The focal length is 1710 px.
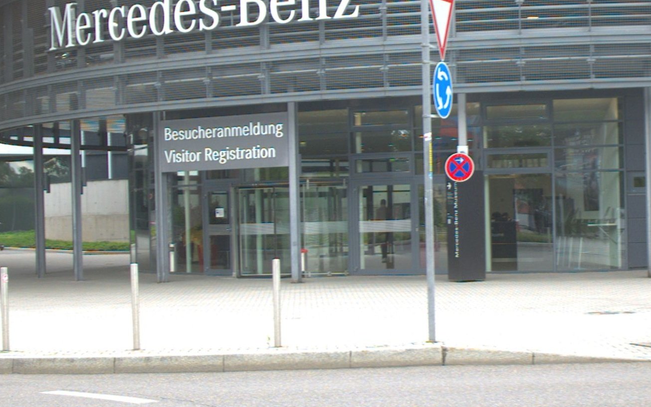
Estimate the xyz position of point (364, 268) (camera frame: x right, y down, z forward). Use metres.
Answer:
(0.92, 1.51, 40.14)

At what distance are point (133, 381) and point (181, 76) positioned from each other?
74.0 feet

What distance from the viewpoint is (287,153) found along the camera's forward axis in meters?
37.9

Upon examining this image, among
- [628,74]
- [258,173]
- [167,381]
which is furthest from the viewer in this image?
[258,173]

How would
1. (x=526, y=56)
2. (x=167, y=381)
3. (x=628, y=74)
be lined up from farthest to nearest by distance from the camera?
(x=628, y=74), (x=526, y=56), (x=167, y=381)

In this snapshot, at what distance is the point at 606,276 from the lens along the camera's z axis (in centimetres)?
3595

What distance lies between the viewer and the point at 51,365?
17.2 metres

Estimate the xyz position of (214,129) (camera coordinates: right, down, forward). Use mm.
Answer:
(-2557, -1700, 39338)

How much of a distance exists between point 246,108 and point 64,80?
14.7 ft

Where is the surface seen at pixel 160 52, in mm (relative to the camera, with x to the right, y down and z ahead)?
(-3715, -3374, 38535)

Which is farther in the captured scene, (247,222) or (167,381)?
(247,222)

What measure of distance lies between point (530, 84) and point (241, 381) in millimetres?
19814

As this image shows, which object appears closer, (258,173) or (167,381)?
(167,381)

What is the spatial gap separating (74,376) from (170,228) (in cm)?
2298

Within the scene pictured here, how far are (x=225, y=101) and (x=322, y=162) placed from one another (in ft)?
21.7

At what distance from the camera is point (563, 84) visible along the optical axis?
34648 mm

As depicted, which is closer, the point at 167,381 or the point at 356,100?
the point at 167,381

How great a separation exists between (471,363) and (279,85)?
20.5 m

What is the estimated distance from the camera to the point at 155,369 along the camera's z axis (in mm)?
16899

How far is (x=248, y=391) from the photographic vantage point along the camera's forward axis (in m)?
15.1

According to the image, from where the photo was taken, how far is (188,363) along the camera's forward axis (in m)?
16.9

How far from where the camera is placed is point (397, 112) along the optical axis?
1615 inches

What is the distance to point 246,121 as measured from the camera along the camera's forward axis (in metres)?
38.7
